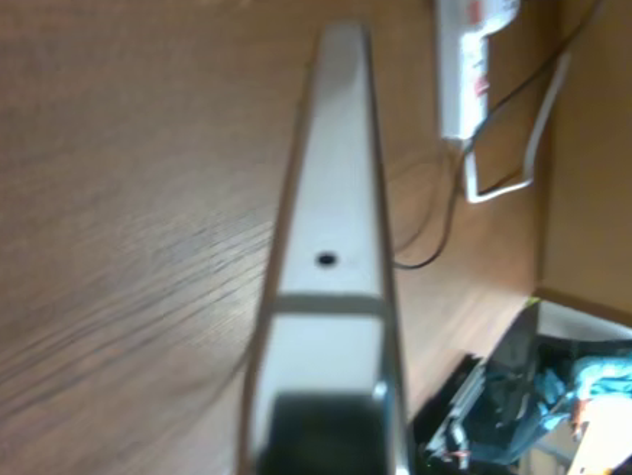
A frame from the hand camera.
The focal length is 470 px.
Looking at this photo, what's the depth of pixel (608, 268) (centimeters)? The camera is 80.8 cm from pixel (608, 268).
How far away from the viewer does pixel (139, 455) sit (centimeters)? Looks like 28.6 cm.
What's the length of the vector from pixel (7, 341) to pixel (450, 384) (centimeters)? They're about 54.5 cm apart.
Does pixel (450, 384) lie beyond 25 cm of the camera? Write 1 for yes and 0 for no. 1
